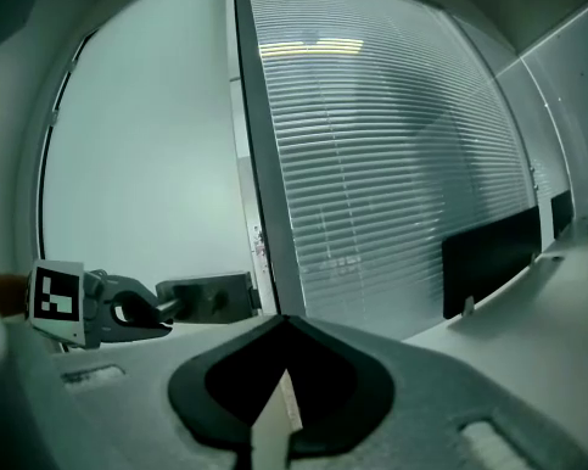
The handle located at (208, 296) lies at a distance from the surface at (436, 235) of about 551 mm.
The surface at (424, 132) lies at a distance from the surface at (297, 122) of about 383 mm.
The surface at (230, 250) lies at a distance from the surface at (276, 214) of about 130 mm.
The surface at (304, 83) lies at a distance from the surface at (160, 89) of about 422 mm.
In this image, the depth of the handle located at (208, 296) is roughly 228 mm.
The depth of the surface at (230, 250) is 394 mm.
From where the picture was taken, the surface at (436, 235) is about 435 mm away.
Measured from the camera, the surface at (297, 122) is 400 mm away.
